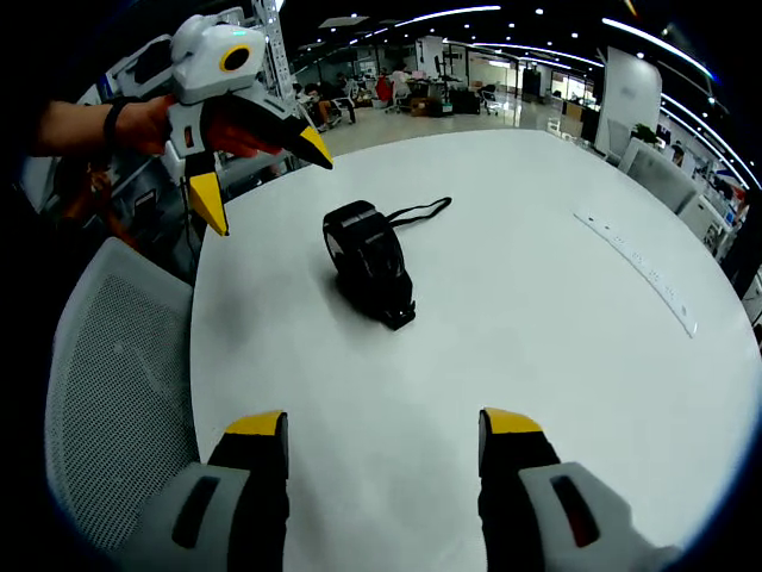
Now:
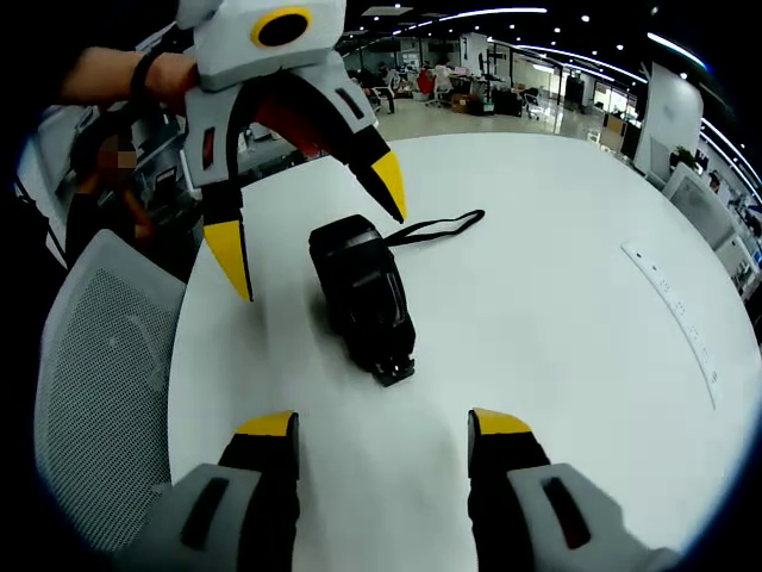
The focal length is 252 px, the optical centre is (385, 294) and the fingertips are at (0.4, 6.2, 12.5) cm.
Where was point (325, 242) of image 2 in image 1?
[340, 219]
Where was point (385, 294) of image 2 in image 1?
[390, 248]
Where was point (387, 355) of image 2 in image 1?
[392, 304]
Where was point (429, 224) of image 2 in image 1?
[406, 211]
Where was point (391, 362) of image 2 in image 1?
[396, 309]
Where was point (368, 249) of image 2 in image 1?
[374, 218]
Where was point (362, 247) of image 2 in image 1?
[370, 218]
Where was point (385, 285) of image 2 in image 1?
[390, 240]
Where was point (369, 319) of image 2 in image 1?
[380, 266]
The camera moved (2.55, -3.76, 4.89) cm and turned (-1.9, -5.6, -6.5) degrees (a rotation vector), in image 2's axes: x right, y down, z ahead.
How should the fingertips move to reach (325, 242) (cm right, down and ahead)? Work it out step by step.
Match in image 1: (340, 219)
Lens distortion: small
Without the rotation = (340, 219) rotated by (1.9, 5.6, 6.5) degrees = (374, 207)
Disparity in x = 374 - 325 = 49 px
Pixels from centre = 374 - 385 = -11 px
Depth = (focal length * move right - pixels from centre * move ahead) / disparity = (252 * 2.55 - (-11) * 4.89) / 49 = (642.6 - (-53.79)) / 49 = 696.39 / 49 = 14.2 cm
Right of the camera = (x - centre x) * depth / focal length = (325 - 385) * 14.2 / 252 = -3.4 cm
Down from the camera = (y - centre y) * depth / focal length = (242 - 294) * 14.2 / 252 = -2.9 cm
Offset = (right, down, depth) - fingertips = (-3.4, -2.9, 14.2) - (0.4, 6.2, 12.5) = (-3.8, -9.1, 1.7) cm
Would closing now pinch that exact spot? no
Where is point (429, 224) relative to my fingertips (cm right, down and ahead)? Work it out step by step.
Match in image 1: (406, 211)
Lens distortion: small
Without the rotation = (406, 211) rotated by (1.9, 5.6, 6.5) degrees = (441, 205)
Disparity in y = 205 - 224 = -19 px
Pixels from centre = 205 - 294 = -89 px
Depth = (focal length * move down - pixels from centre * move ahead) / disparity = (252 * (-3.76) - (-89) * 4.89) / (-19) = (-947.52 - (-435.21)) / (-19) = -512.31 / (-19) = 27.0 cm
Right of the camera: about 4.9 cm
Down from the camera: about -7.8 cm
Offset = (right, down, depth) - fingertips = (4.9, -7.8, 27.0) - (0.4, 6.2, 12.5) = (4.5, -14.0, 14.5) cm
Would closing now pinch that exact spot? no
